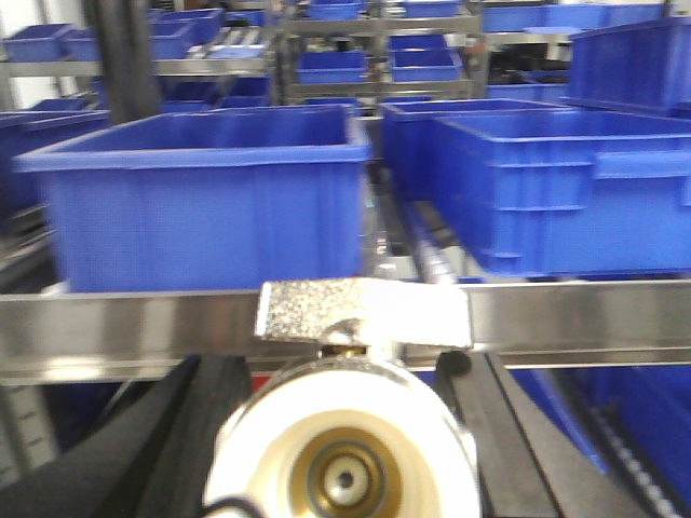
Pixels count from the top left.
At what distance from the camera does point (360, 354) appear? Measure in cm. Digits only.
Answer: 11
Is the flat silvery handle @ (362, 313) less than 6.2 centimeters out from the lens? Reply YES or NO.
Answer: NO
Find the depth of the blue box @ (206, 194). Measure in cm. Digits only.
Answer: 54
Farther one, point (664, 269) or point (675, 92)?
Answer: point (675, 92)
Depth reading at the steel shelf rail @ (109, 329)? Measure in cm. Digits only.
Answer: 58
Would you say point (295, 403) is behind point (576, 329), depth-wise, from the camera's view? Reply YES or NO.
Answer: NO
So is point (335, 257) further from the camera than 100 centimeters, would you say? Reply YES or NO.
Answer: NO
